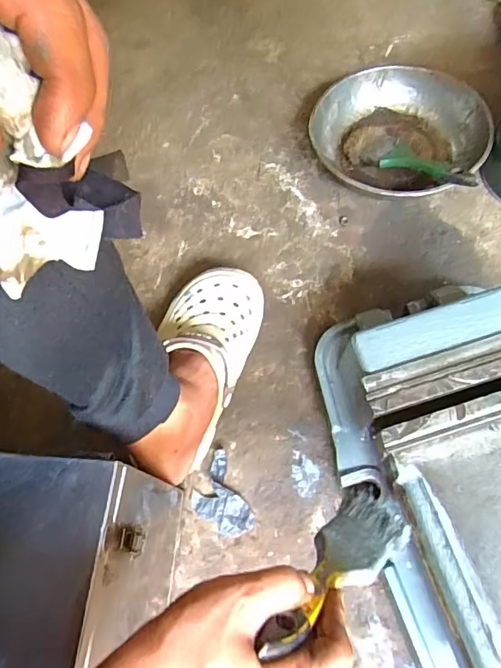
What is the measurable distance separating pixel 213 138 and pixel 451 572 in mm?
688

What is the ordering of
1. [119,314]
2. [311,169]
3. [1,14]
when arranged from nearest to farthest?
[1,14], [119,314], [311,169]

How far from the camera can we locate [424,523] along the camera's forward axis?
41.7 cm

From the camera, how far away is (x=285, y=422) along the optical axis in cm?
59.0

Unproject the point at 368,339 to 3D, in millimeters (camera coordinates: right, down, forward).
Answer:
(116, 4, 471)

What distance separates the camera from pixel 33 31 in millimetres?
123

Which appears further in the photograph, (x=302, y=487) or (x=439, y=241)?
(x=439, y=241)

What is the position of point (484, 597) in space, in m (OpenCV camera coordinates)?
(0.180, 0.201, 0.383)

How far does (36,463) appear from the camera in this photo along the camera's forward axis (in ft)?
1.215

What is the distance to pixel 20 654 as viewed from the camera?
32.9 centimetres

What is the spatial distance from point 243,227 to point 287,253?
0.079 metres

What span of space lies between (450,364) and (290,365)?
21.2cm

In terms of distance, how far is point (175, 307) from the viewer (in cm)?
61.1

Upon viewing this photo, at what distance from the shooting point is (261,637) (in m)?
0.270

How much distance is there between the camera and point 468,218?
679mm

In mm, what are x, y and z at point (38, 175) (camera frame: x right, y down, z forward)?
(-68, -51, 152)

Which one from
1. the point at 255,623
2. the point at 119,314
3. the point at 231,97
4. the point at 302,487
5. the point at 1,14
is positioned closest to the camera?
the point at 1,14

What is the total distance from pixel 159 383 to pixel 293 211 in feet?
1.276

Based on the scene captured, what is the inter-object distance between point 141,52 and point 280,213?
52.8 cm

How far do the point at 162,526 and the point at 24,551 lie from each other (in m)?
0.218

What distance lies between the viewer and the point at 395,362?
459mm

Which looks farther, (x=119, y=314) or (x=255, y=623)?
(x=119, y=314)

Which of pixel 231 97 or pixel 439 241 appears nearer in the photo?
pixel 439 241
